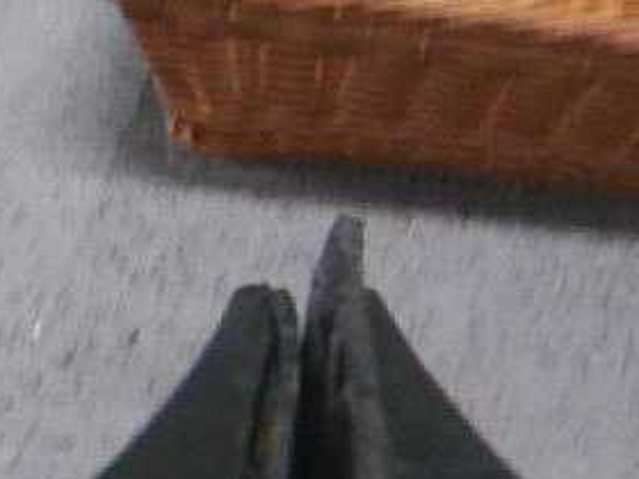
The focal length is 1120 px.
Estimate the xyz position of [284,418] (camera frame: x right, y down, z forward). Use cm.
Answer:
(-0.3, 1.6, 10.6)

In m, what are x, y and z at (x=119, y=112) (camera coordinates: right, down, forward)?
(-0.062, -0.039, 0.343)

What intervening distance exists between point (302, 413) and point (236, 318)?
12mm

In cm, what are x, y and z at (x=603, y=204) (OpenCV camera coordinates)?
(8.3, -1.0, 32.7)

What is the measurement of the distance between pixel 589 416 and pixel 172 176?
0.433 ft

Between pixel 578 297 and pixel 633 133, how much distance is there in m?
0.051

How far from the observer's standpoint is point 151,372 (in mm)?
241

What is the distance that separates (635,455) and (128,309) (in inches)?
4.49

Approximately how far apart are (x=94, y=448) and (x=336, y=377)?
130 mm

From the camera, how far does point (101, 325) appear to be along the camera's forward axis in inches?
9.98

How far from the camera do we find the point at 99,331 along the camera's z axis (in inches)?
9.89

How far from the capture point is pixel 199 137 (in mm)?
320

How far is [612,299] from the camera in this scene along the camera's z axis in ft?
0.933

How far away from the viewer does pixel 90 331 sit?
0.251 m

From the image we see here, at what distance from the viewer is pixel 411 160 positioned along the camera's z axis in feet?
1.059

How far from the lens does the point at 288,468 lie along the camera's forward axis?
0.105 metres

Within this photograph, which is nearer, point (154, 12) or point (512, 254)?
point (154, 12)

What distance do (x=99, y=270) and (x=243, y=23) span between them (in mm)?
70

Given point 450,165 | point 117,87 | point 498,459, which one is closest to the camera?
point 498,459

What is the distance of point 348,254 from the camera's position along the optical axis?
126 mm

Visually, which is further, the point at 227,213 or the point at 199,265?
the point at 227,213

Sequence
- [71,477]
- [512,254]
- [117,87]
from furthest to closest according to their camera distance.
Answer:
[117,87] > [512,254] > [71,477]

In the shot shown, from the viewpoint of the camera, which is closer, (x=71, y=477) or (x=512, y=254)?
(x=71, y=477)
